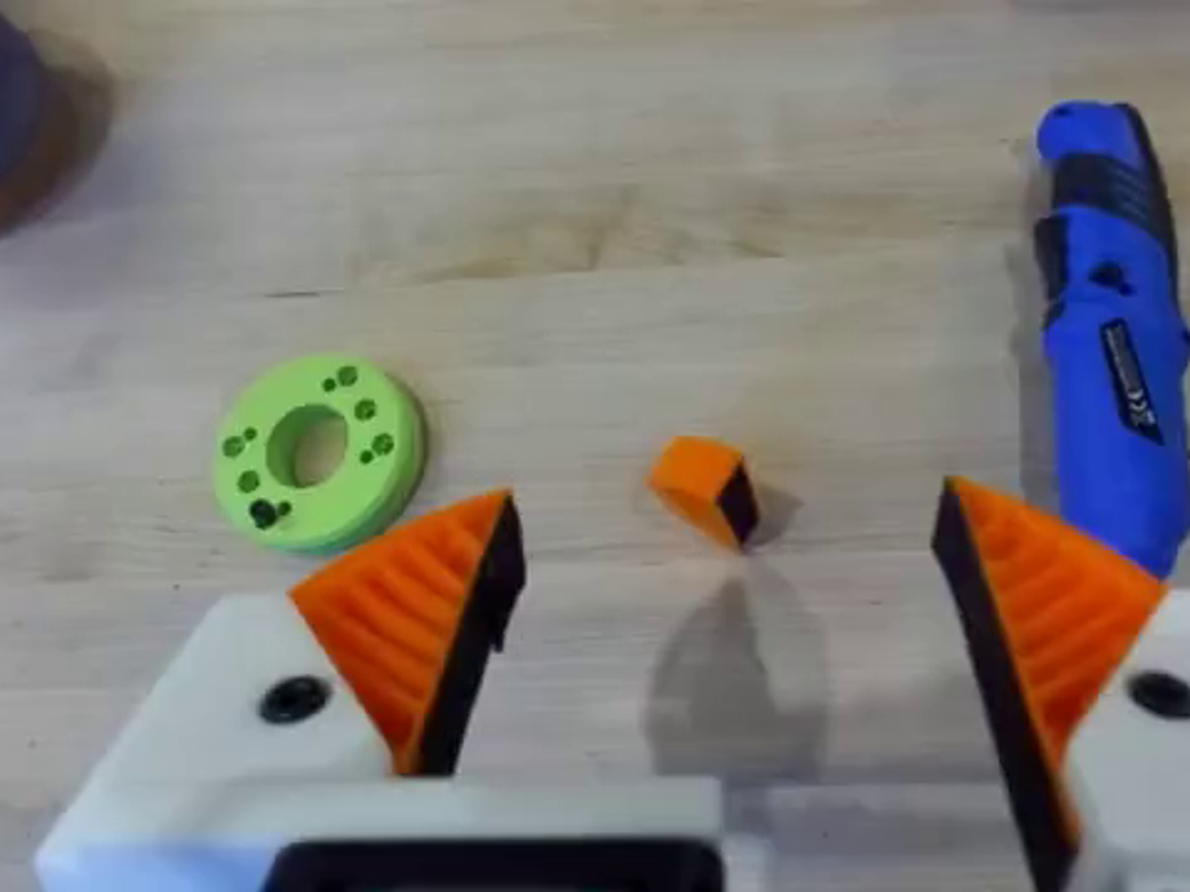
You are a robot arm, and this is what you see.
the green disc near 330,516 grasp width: 9.2 cm.
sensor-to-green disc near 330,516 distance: 38.1 cm.
